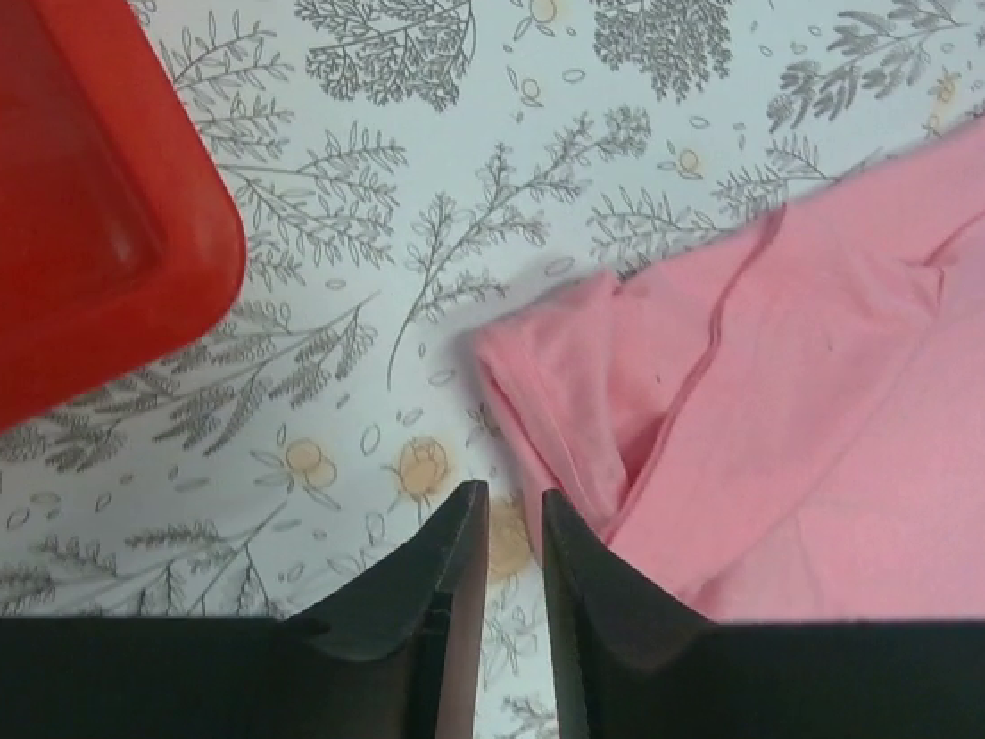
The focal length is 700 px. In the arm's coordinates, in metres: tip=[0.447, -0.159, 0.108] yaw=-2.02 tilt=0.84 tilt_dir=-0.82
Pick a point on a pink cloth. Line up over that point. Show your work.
Pink cloth: pixel (828, 416)
Going straight down, the gripper lands at: (413, 442)
Gap right in the picture ≈ 0.157 m
Gap up in the picture ≈ 0.004 m
Picture right, in the arm's axes = (cos(yaw), sin(yaw)) = (cos(-2.02), sin(-2.02)) = (-0.434, -0.901)
Picture up, in the arm's axes = (-sin(yaw), cos(yaw)) = (0.901, -0.434)
Move = gap right × picture right + gap up × picture up = 0.157 × (-0.434, -0.901) + 0.004 × (0.901, -0.434) = (-0.065, -0.143) m
Goal = tip + move = (0.447, -0.159) + (-0.065, -0.143) = (0.382, -0.302) m
Length of the move = √((-0.065)² + (-0.143)²) = 0.157 m
Lined up to begin with (within 0.02 m)? 0.157 ≥ 0.02, so no
